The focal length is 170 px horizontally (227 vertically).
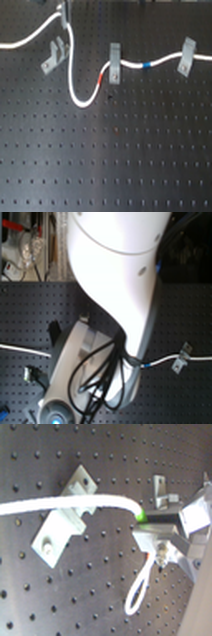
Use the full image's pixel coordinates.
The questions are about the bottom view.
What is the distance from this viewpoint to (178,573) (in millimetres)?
311

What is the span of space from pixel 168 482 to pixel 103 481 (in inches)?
5.74

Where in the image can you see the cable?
(85,506)

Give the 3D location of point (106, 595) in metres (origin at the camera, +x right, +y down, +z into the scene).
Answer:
(0.003, 0.062, 0.212)

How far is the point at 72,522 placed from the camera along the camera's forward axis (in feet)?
0.53

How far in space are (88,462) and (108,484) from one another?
0.03 meters

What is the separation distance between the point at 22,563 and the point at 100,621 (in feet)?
0.36

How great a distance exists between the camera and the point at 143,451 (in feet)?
0.85

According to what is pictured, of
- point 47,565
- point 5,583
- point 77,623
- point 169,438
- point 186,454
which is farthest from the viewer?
point 186,454

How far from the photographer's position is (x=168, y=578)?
0.954 ft

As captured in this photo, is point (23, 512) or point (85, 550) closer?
point (23, 512)

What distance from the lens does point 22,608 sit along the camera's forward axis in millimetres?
152

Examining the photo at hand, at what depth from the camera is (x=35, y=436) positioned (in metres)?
0.16

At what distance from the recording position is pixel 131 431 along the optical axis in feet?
0.81

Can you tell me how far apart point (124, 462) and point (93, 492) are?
6.6cm

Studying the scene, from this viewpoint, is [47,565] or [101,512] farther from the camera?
[101,512]

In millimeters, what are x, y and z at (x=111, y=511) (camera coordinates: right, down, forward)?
(9, -18, 220)

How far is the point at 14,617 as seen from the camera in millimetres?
146
